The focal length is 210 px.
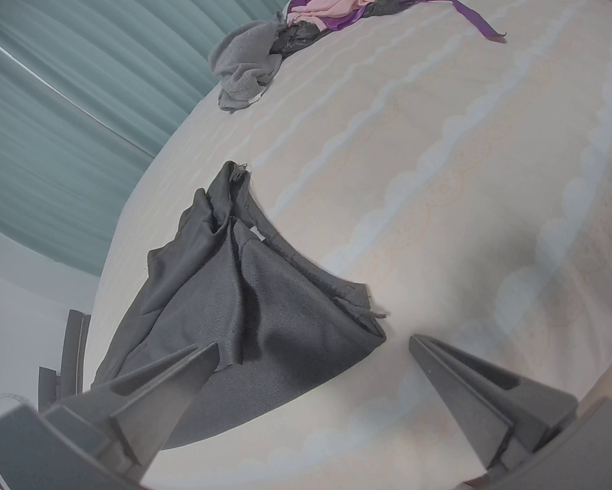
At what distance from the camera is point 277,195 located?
0.173 meters

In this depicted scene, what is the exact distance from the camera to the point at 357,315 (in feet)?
0.312

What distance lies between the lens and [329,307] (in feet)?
0.339

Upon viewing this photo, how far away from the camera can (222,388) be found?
11.9 cm

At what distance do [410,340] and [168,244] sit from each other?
0.276 meters

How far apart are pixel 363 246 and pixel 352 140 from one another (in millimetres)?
88

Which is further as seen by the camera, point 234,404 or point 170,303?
point 170,303

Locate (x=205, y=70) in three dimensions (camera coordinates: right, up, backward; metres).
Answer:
(-0.668, 1.145, -1.046)

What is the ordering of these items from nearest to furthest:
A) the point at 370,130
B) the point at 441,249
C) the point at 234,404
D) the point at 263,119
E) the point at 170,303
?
the point at 441,249, the point at 234,404, the point at 370,130, the point at 170,303, the point at 263,119

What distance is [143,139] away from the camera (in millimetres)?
1185

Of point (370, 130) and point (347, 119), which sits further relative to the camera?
point (347, 119)

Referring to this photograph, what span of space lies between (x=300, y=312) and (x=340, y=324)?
0.080 feet

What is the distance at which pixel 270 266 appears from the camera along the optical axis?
0.132 meters

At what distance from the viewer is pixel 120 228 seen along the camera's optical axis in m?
0.815

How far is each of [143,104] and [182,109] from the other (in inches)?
11.30

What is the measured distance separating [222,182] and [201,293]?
0.116 metres

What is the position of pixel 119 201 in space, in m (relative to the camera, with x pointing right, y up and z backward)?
(-1.611, 0.364, -1.421)

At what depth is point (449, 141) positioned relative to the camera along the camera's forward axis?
102 millimetres

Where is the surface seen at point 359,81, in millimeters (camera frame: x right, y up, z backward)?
(55, 167, -176)

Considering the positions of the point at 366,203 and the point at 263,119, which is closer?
the point at 366,203

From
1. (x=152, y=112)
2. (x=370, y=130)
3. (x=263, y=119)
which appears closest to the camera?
(x=370, y=130)

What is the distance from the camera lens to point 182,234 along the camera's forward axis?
0.236m

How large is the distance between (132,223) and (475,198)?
849 mm
